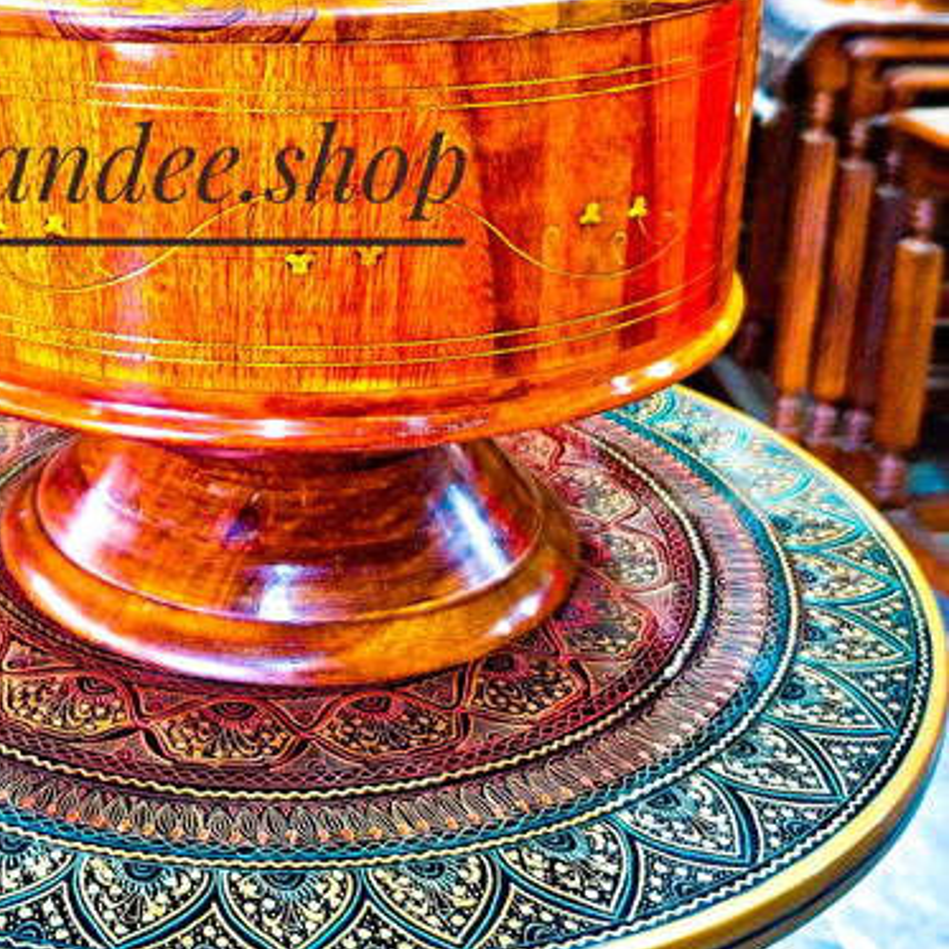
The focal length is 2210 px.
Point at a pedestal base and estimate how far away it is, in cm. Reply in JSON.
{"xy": [288, 555], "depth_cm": 67.5}
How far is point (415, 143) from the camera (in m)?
0.58
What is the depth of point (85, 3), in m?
0.57
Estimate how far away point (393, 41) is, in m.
0.56
